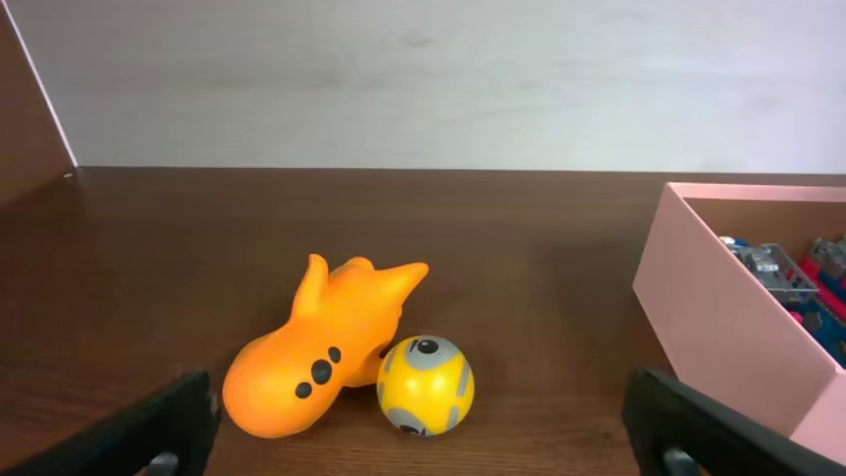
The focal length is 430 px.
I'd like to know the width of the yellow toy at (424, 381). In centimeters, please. roughly 5.7 centimeters
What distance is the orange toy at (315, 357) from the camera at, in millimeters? roughly 244 millimeters
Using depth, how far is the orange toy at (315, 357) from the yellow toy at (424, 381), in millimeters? roughly 64 millimeters
